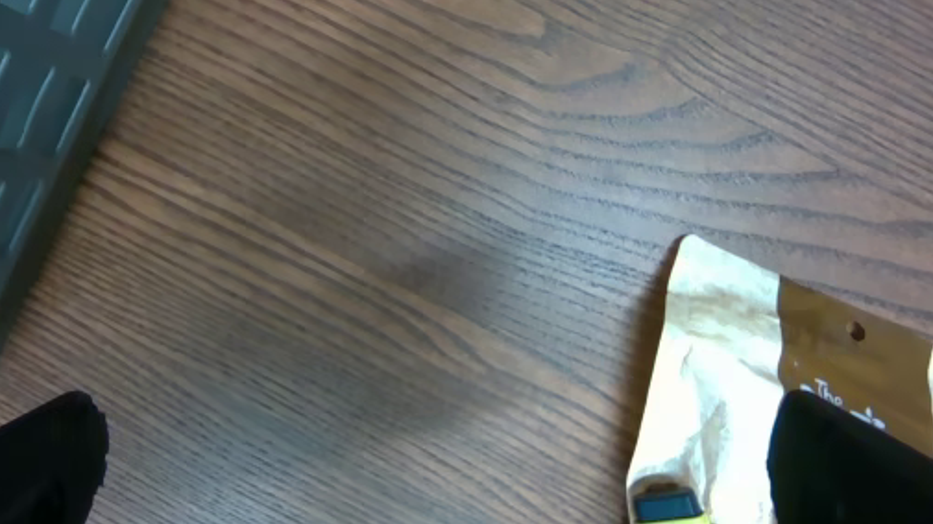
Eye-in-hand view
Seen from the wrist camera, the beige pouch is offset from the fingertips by 13cm right.
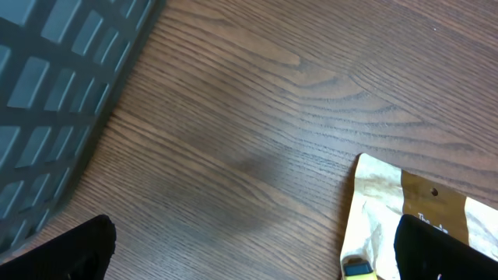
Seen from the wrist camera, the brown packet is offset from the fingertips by 13cm right.
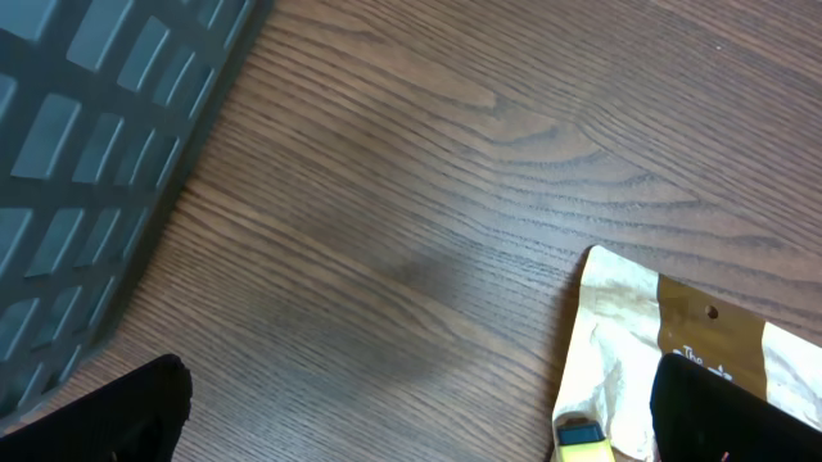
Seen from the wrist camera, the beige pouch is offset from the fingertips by 13cm right.
